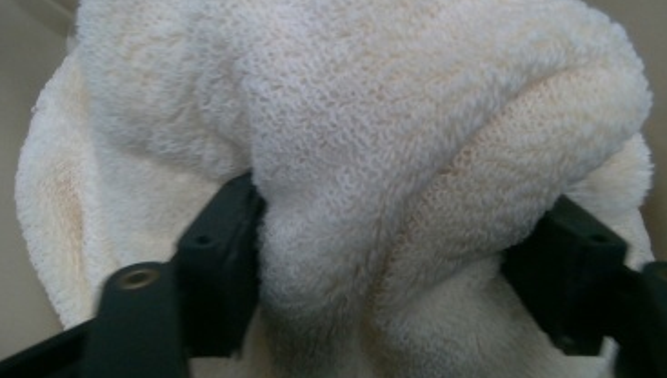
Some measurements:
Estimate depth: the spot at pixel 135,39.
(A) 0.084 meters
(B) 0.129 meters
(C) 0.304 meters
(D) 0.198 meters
(A) 0.084 meters
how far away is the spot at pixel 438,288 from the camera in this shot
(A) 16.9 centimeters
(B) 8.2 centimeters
(B) 8.2 centimeters
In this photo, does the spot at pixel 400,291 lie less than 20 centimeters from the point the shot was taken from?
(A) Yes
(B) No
(A) Yes
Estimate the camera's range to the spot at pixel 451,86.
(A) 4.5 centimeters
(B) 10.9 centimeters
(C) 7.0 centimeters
(C) 7.0 centimeters
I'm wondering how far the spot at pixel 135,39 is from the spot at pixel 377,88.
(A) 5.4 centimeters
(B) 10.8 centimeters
(A) 5.4 centimeters
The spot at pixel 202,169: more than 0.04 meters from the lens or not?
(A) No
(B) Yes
(B) Yes
